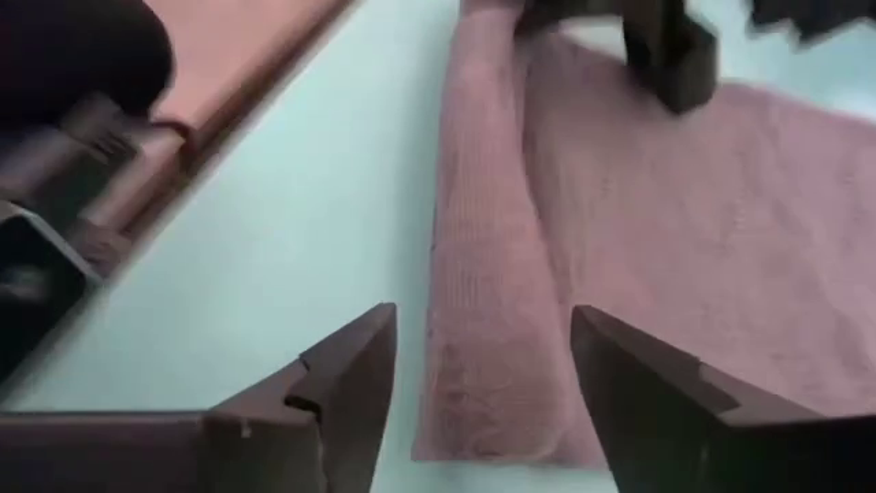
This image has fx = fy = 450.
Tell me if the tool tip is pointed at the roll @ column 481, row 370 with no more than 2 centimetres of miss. No.
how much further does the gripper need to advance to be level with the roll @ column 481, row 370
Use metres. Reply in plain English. Depth-wise, along the approach, the roll @ column 481, row 370 lies in front of the fingers by 0.025 metres.
